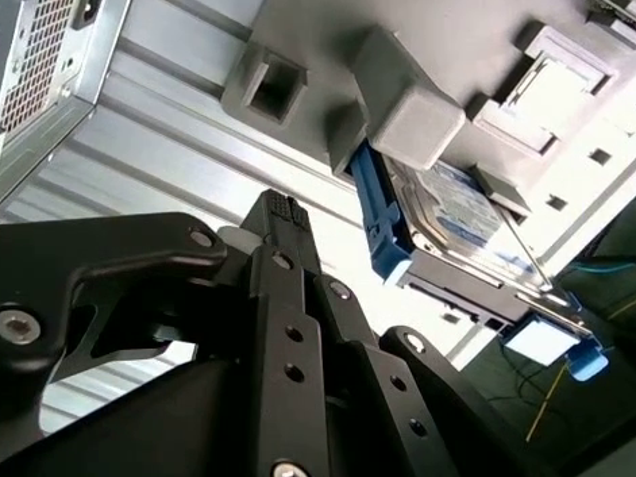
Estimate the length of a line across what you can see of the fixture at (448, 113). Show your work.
Actual size ≈ 28.0 cm
Edge pixels: (244, 45), (632, 176)
Apparent size = √((632 − 244)² + (176 − 45)²) = 410 px
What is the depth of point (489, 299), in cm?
23.7
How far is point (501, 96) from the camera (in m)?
0.332
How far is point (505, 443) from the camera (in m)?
0.098
